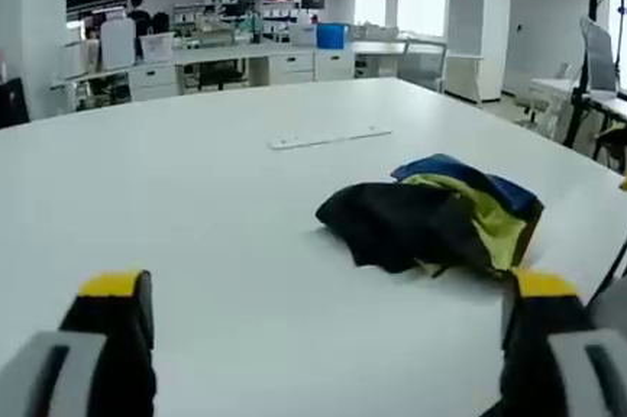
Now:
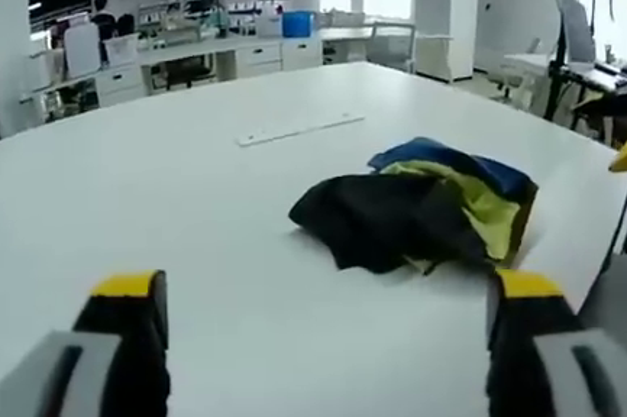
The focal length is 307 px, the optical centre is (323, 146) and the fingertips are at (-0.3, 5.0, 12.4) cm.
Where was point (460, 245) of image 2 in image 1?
[468, 254]
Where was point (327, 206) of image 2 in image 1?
[351, 209]
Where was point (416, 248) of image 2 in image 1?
[428, 253]
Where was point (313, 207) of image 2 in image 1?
[338, 209]
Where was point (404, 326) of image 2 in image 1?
[411, 321]
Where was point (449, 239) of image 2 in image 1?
[458, 247]
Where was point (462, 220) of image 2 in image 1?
[471, 232]
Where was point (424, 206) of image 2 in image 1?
[438, 216]
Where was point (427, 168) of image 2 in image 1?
[444, 182]
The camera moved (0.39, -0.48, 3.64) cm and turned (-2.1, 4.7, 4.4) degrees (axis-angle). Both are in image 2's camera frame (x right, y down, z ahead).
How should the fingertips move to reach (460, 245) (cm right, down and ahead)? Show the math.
Same point in image 1: (468, 254)
Lens distortion: too large to triangulate
Depth by eye ~ 27.8 cm
Right of the camera ~ 13.9 cm
Down from the camera ~ 10.1 cm
From the fingertips = (right, down, depth) - fingertips = (13.9, 10.1, 27.8) - (-0.3, 5.0, 12.4) = (14.2, 5.1, 15.4) cm
If I closed now, would that point be between the fingertips? no
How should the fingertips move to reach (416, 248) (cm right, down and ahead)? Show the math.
Same point in image 1: (428, 253)
Lens distortion: too large to triangulate
Depth by eye ~ 29.7 cm
Right of the camera ~ 9.7 cm
Down from the camera ~ 10.6 cm
From the fingertips = (right, down, depth) - fingertips = (9.7, 10.6, 29.7) - (-0.3, 5.0, 12.4) = (10.0, 5.6, 17.3) cm
If I closed now, would that point be between the fingertips? no
